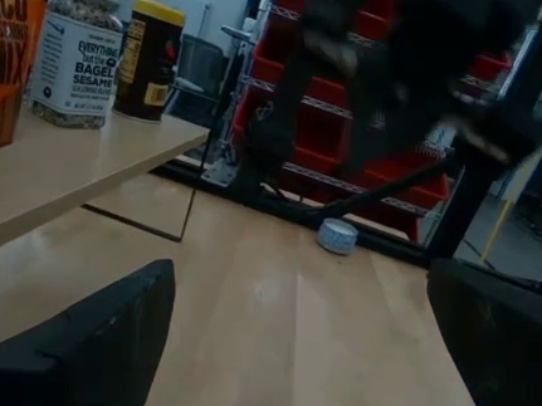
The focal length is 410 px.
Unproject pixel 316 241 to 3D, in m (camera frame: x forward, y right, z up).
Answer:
(0.681, 0.075, -0.065)

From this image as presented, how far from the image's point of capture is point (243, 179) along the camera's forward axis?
73.4 cm

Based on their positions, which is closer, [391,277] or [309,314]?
[309,314]

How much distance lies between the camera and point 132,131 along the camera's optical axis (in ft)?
1.164

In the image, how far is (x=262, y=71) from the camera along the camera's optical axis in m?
2.029

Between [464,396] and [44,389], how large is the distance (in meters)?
0.460

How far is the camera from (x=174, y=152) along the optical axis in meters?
0.355

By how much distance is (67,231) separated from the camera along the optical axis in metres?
0.448

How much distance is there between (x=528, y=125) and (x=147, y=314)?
0.263 metres

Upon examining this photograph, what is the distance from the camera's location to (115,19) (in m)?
0.300

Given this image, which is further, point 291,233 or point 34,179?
point 291,233

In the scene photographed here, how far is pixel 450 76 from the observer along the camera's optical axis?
26.8 centimetres

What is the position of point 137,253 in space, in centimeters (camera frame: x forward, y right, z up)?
(45.9, -15.1, -5.7)

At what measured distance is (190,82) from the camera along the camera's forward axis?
144.75 inches

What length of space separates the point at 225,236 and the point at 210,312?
187mm

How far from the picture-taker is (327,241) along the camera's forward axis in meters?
0.662

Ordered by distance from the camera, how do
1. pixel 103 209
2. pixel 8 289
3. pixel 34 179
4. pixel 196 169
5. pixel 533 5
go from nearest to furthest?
pixel 34 179, pixel 533 5, pixel 8 289, pixel 103 209, pixel 196 169

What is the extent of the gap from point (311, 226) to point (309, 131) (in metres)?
1.625

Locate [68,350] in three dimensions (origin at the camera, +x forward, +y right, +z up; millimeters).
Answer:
(61, -31, -22)

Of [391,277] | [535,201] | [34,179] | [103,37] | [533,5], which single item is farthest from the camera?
[535,201]

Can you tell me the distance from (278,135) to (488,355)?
611 mm

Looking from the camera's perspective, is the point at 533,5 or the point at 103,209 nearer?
the point at 533,5

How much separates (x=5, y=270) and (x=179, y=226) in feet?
0.767
